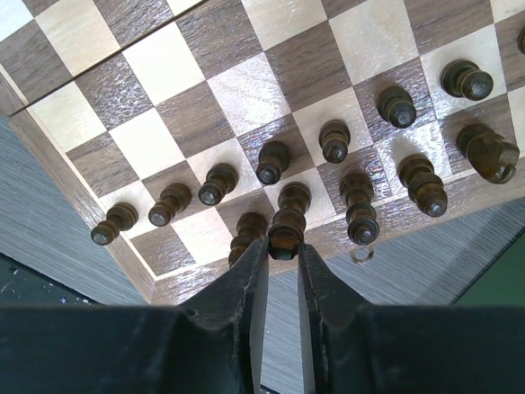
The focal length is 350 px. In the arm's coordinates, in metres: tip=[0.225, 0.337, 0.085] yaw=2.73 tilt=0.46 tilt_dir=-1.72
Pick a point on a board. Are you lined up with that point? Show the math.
Board: at (230, 75)
Going straight down, the gripper lands at: (282, 251)
Gap right in the picture: about -0.029 m
Gap up in the picture: about 0.067 m
Picture right, in the arm's axes = (cos(yaw), sin(yaw)) = (cos(2.73), sin(2.73)) = (-0.916, 0.400)
Picture up, in the arm's axes = (-sin(yaw), cos(yaw)) = (-0.400, -0.916)
Move = gap right * picture right + gap up * picture up = -0.029 * (-0.916, 0.400) + 0.067 * (-0.400, -0.916) = (0.000, -0.073) m
Goal = tip + move = (0.225, 0.337) + (0.000, -0.073) = (0.225, 0.264) m
Length of the move = sqrt(0.000^2 + (-0.073)^2) = 0.073 m
Lined up (within 0.02 m)? 0.073 >= 0.02, so no
